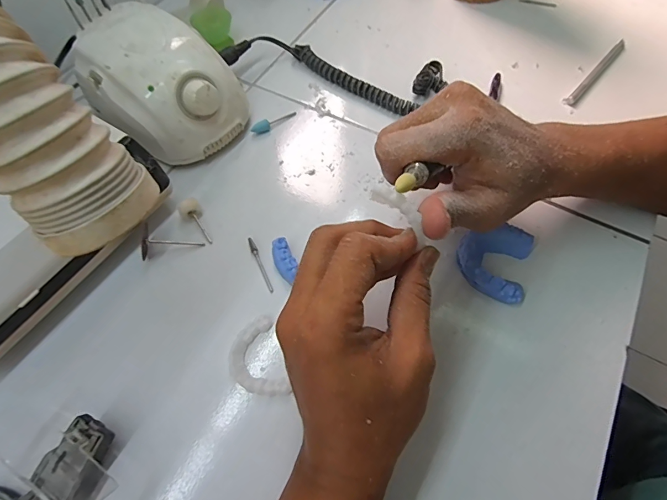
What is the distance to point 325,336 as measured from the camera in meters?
0.18

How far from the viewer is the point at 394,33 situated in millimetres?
460

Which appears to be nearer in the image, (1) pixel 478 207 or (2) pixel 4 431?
(1) pixel 478 207

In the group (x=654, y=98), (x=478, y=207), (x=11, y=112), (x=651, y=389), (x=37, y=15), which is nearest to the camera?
(x=11, y=112)

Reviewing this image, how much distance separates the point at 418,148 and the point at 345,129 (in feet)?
0.56

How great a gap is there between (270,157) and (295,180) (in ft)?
0.12

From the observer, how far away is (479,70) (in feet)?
1.42

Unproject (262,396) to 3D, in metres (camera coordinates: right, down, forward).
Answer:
(-0.049, 0.101, 0.272)

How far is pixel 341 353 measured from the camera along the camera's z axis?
0.612 ft

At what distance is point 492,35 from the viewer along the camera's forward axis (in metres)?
0.46

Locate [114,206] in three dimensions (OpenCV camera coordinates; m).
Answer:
(-0.107, -0.021, 0.195)

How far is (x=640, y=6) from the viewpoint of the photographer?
1.572 feet

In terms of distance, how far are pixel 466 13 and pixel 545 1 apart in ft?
0.33

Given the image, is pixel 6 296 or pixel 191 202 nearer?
pixel 6 296

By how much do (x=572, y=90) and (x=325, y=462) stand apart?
1.384 ft

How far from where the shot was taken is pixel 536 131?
26.4 cm

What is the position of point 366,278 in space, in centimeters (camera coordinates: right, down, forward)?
(1.6, 1.4, 19.7)

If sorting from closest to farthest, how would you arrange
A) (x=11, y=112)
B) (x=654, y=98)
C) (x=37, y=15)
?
(x=11, y=112)
(x=654, y=98)
(x=37, y=15)

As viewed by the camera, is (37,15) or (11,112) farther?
(37,15)

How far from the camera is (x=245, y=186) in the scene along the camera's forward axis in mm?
358

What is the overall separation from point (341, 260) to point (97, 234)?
12.0 cm

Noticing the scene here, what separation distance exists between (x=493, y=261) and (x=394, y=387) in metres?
0.17

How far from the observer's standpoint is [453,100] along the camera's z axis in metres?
0.24
